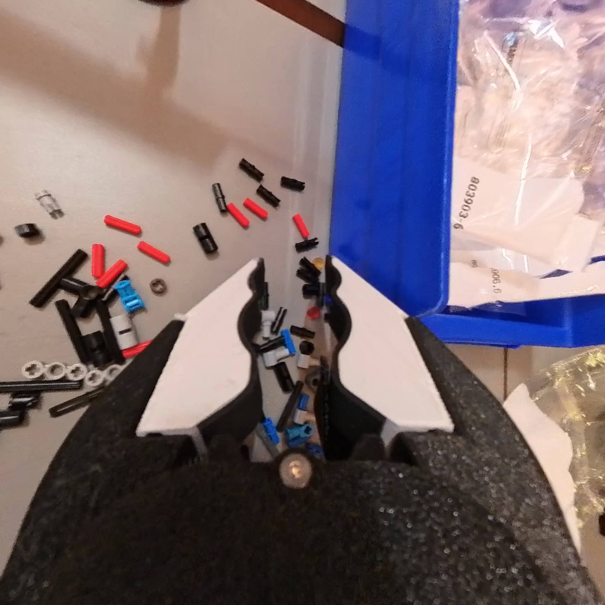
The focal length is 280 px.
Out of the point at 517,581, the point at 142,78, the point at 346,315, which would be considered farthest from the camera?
the point at 142,78

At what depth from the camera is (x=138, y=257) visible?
0.146 m

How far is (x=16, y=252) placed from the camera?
0.125m

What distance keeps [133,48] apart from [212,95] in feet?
0.141

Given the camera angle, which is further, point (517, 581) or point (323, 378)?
point (323, 378)

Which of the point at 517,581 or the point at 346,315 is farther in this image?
the point at 346,315

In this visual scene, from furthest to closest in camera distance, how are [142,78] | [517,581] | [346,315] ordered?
[142,78] > [346,315] > [517,581]

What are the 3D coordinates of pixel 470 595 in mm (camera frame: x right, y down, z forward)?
(23, 40, 41)

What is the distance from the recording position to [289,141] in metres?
0.183

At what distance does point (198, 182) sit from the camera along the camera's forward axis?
0.159 meters

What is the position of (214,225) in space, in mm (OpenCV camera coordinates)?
(-51, -45, 162)

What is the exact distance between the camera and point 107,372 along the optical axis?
0.448 feet

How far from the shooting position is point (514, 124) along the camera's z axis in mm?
150

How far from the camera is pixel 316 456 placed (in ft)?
0.598

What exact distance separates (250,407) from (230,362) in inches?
0.51

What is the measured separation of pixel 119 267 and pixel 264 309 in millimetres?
78

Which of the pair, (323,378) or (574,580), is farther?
(323,378)

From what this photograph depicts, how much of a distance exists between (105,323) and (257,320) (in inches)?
3.19

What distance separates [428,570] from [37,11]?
0.802 ft

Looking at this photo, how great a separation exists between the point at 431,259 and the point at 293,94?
158 mm

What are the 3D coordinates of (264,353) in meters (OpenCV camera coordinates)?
(-0.022, 0.030, 0.170)

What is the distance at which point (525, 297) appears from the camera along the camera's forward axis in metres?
0.180

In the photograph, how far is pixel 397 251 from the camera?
12.5 cm
